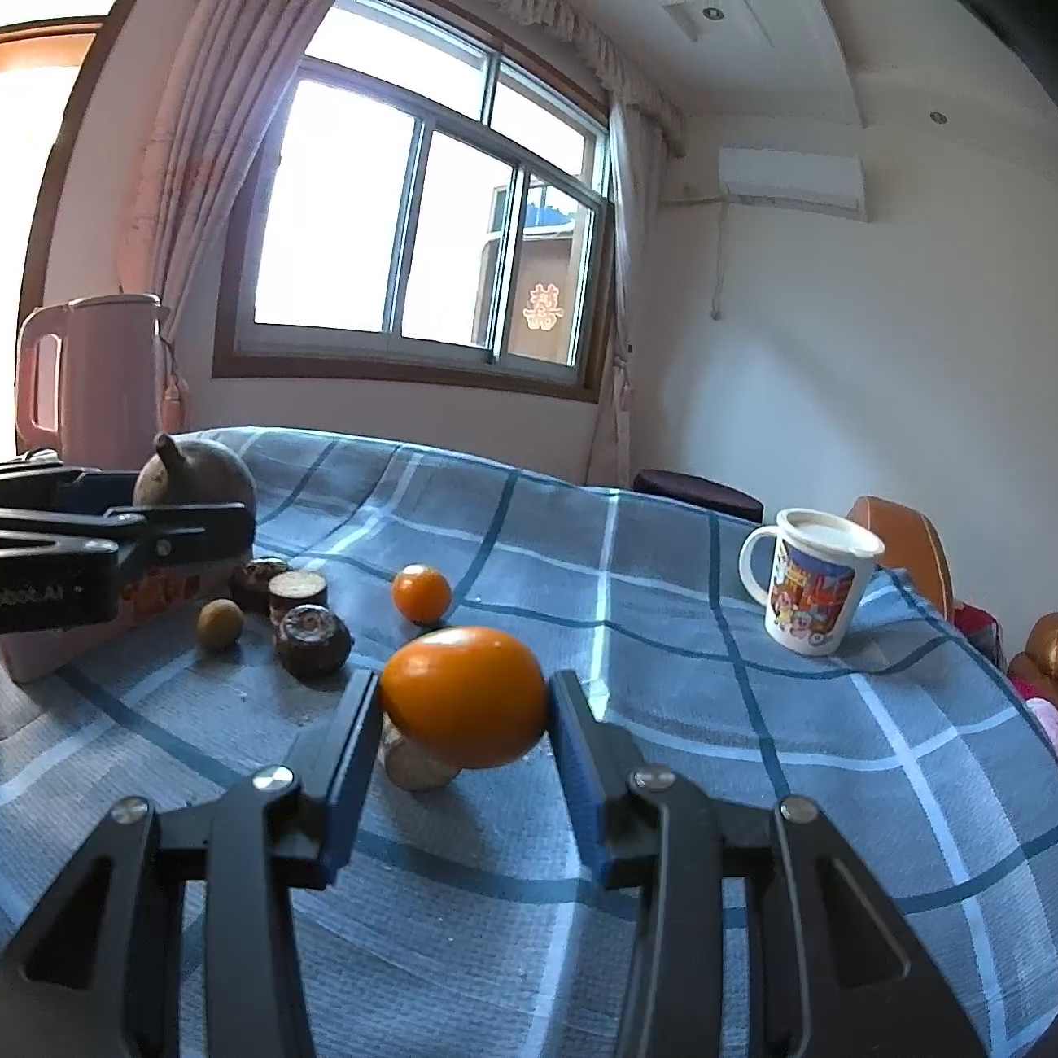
[request] Estimate the camera's range to the pink kettle. (Unit: m)
[reply] 0.412 metres
[request] will need to grip the orange seen at [464, 692], how wide is it
(Unit: m)
[reply] 0.037 metres
[request] Please estimate how far the printed white mug seen at [825, 556] lies from the orange seen at [464, 692]. (Unit: m)
[reply] 0.323 metres
[request] Range to the orange seen at [464, 692], in m?
[reply] 0.103 metres
